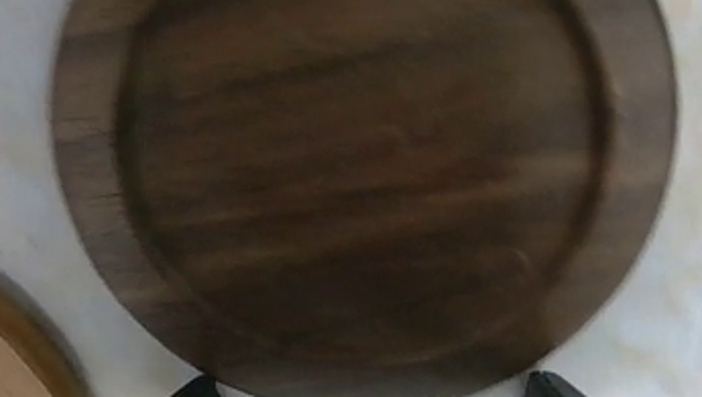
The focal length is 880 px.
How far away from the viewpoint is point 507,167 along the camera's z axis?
0.128 m

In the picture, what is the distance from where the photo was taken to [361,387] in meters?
0.142

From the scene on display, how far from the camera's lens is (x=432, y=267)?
0.134m

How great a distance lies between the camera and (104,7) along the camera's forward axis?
0.403 ft

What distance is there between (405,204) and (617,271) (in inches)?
1.36

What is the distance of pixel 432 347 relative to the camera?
13.9cm

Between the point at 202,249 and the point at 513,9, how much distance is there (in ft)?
0.187

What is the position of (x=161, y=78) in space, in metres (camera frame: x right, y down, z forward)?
(-0.026, -0.016, 0.126)

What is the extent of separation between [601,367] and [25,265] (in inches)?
3.81

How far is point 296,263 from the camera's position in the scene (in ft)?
0.441

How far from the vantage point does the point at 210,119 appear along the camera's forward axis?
0.128m

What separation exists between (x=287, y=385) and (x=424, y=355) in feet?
0.075

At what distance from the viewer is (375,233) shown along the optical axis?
132 mm

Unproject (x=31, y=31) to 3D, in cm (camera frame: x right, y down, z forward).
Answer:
(-4.5, -2.3, 12.9)

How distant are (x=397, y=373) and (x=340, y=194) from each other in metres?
0.032

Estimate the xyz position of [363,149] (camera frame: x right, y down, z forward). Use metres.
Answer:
(0.002, -0.007, 0.128)

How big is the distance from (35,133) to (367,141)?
0.050 meters

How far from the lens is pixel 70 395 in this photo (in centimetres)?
14.7
